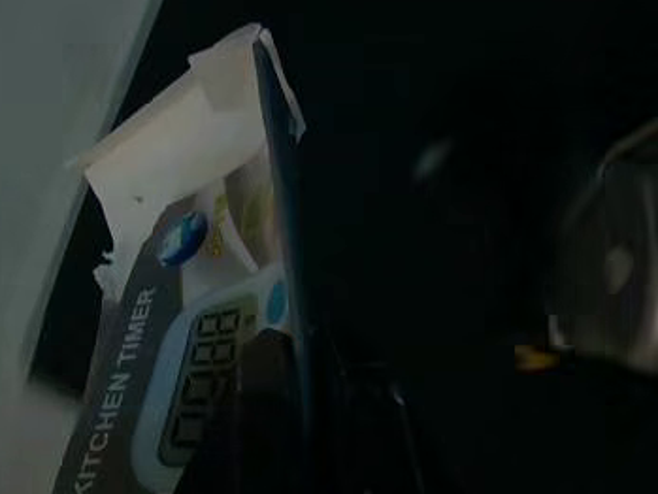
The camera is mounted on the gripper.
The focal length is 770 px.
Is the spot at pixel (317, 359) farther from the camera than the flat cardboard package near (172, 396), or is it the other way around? flat cardboard package near (172, 396)
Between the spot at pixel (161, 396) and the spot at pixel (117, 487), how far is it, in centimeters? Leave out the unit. 1.9
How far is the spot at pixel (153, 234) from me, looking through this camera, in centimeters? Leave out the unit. 17.6
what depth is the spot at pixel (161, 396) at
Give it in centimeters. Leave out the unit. 13.5
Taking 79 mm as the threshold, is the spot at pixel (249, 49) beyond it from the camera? Yes.
